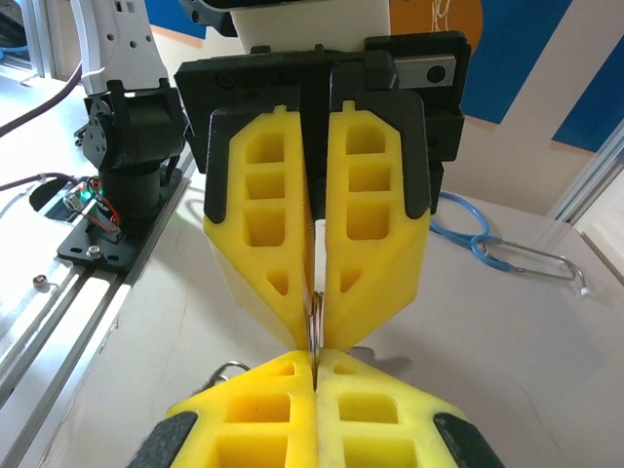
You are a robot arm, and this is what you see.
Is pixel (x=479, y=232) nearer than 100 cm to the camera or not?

Yes

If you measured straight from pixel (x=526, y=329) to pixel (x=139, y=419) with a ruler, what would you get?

438 mm

